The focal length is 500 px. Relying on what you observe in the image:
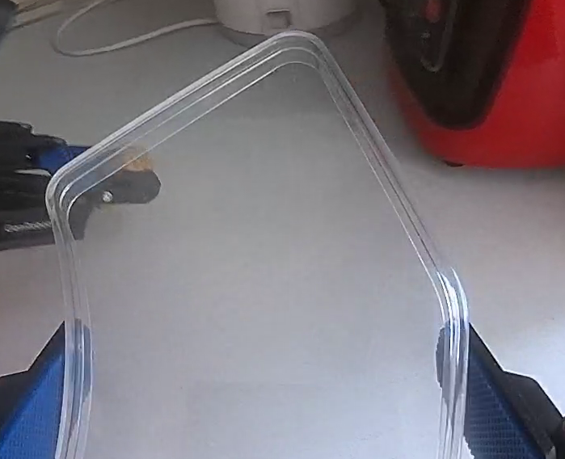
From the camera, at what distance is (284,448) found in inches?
8.91

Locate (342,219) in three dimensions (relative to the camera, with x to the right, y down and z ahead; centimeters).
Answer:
(3.7, -0.6, 30.9)

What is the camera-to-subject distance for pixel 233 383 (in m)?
0.251

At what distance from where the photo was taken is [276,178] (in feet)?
1.103

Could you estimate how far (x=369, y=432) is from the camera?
226mm

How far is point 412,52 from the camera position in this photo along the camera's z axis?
0.310 metres

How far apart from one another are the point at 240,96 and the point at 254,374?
238mm

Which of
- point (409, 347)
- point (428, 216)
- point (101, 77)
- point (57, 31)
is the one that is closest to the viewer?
point (409, 347)

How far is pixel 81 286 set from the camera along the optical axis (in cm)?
30.0

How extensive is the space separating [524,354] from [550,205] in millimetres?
108

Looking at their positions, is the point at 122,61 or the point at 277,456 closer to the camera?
the point at 277,456

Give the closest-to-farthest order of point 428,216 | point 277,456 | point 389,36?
point 277,456
point 428,216
point 389,36

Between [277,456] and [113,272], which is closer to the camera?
[277,456]

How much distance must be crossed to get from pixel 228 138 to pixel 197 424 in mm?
213

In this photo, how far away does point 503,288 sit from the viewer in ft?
0.860

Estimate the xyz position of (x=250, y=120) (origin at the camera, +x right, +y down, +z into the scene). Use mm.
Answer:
(-25, -84, 378)

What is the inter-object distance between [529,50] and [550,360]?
0.545 ft

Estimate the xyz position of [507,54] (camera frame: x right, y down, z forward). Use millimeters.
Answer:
(124, -93, 241)

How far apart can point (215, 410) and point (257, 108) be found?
23.8cm

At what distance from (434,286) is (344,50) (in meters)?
0.253

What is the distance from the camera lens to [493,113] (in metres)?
0.269

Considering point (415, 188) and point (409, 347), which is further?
point (415, 188)

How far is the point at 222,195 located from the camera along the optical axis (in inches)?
13.13
